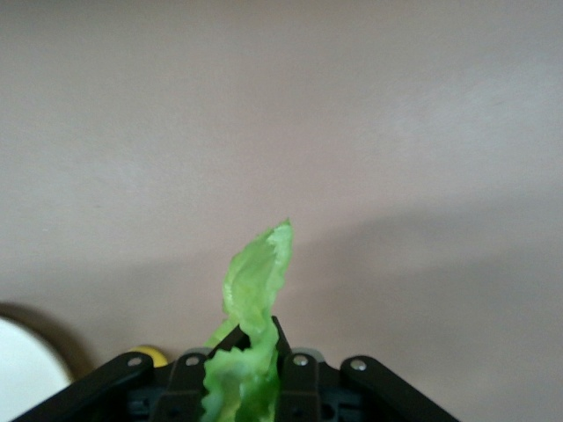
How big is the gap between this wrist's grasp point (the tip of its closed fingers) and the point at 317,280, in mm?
138

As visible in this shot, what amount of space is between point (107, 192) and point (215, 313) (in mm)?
139

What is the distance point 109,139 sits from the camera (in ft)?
0.936

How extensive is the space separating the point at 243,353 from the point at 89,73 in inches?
10.82

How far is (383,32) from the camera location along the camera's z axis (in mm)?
284

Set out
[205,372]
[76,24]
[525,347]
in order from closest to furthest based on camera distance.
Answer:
[205,372]
[76,24]
[525,347]

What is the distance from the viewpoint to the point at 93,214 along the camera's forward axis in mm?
289

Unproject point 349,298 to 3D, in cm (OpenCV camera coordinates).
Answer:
(5.8, 7.5, 29.7)

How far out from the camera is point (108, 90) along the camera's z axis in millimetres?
283

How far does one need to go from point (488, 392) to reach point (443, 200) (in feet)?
0.590

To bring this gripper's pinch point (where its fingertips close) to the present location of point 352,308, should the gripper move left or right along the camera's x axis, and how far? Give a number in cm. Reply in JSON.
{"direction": "right", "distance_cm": 7.1}

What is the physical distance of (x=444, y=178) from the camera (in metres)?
0.293

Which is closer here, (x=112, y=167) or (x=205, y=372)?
(x=205, y=372)

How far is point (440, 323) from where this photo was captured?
0.300 meters

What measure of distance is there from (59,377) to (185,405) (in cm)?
25.8

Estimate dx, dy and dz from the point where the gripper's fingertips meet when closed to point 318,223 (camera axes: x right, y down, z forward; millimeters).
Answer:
(41, -50, 129)

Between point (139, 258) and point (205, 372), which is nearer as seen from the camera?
point (205, 372)

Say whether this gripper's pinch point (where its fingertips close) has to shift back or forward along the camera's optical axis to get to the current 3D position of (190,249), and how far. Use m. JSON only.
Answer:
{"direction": "forward", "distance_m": 0.128}

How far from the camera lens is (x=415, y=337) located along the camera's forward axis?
0.300 meters

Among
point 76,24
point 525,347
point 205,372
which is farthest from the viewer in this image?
point 525,347

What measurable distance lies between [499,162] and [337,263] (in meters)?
0.166

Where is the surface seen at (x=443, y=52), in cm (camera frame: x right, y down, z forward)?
(13.6, -13.6, 28.6)

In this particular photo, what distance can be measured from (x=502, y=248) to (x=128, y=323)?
1.096ft

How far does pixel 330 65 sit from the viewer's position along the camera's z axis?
28.5cm

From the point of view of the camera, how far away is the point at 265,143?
0.288 m

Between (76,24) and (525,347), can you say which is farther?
(525,347)

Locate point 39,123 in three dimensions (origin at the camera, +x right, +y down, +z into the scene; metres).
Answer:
(-0.205, -0.075, 0.283)
